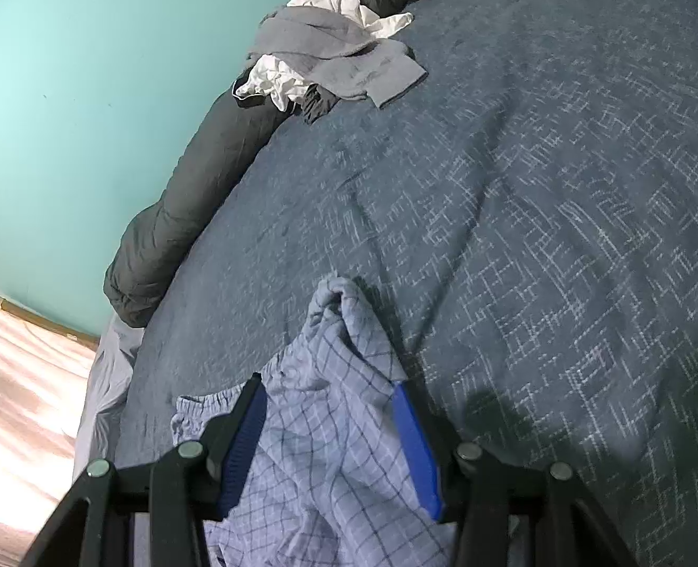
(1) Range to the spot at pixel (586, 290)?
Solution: 115 millimeters
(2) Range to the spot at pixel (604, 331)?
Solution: 103 millimeters
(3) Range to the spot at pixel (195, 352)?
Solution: 471 millimeters
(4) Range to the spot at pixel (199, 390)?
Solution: 386 millimeters
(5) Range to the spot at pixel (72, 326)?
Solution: 1513 millimeters
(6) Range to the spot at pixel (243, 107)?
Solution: 679 millimeters
